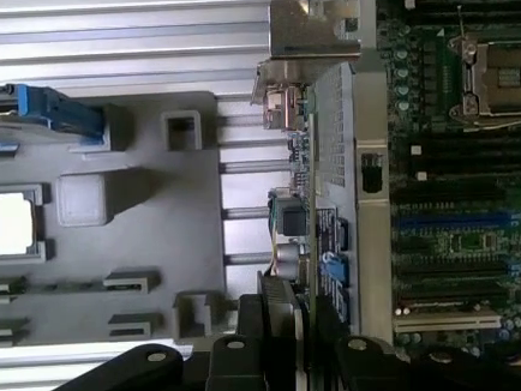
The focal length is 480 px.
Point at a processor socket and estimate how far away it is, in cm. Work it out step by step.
Pixel: (511, 74)
Endpoints: (507, 37), (510, 125)
Size in the image = √((510 - 507)² + (125 - 37)²) = 88 px
Physical size ≈ 7.1 cm
Depth = focal length × physical size / size in the image = 480 × 7.1 / 88 = 38.7 cm
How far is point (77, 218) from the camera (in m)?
0.258
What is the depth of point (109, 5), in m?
0.397
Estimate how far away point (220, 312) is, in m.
0.400
